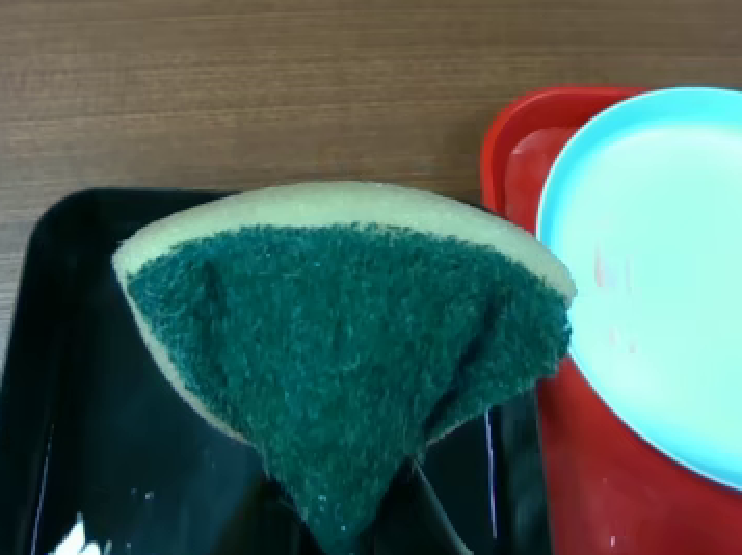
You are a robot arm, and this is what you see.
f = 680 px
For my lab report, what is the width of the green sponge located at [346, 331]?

About 0.038 m

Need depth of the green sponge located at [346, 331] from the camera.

About 0.074 m

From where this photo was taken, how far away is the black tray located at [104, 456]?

About 0.257 m

